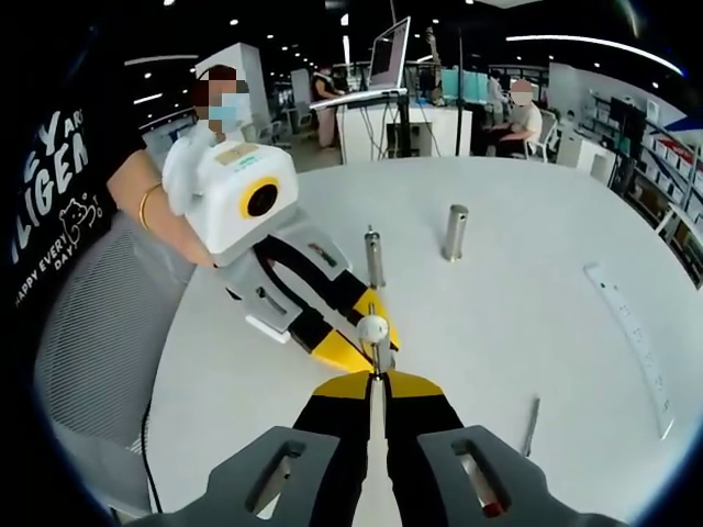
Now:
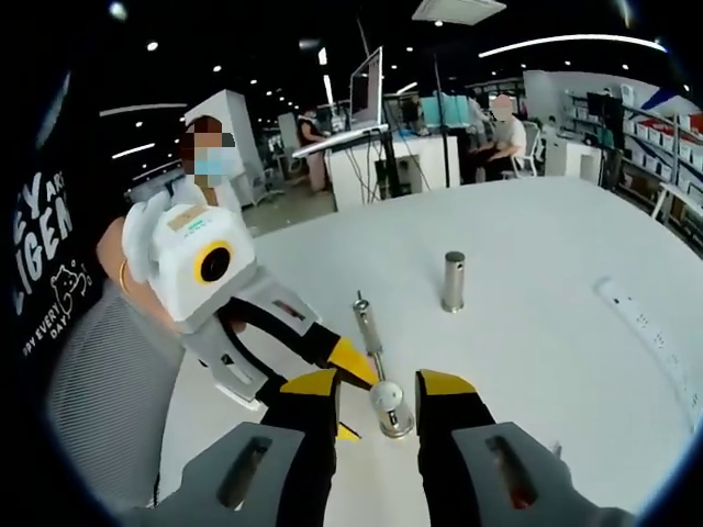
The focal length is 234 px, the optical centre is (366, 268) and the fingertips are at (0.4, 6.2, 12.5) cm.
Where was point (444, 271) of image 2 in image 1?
[448, 222]
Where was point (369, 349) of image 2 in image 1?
[373, 281]
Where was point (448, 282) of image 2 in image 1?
[450, 232]
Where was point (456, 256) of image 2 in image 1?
[460, 208]
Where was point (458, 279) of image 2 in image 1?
[460, 230]
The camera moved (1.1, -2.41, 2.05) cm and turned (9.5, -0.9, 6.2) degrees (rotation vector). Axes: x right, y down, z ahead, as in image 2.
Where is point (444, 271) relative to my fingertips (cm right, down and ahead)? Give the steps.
In image 1: (448, 222)
Lens distortion: too large to triangulate
Depth by eye ≈ 21.9 cm
Right of the camera ≈ 7.7 cm
Down from the camera ≈ 0.3 cm
From the fingertips = (right, down, depth) - fingertips = (7.7, 0.3, 21.9) - (0.4, 6.2, 12.5) = (7.3, -5.9, 9.4) cm
Between the fingers? no
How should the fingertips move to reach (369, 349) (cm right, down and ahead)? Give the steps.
In image 1: (373, 281)
Lens distortion: too large to triangulate
Depth by eye ≈ 20.8 cm
Right of the camera ≈ 0.3 cm
Down from the camera ≈ 7.6 cm
From the fingertips = (right, down, depth) - fingertips = (0.3, 7.6, 20.8) - (0.4, 6.2, 12.5) = (-0.1, 1.4, 8.3) cm
Between the fingers? no
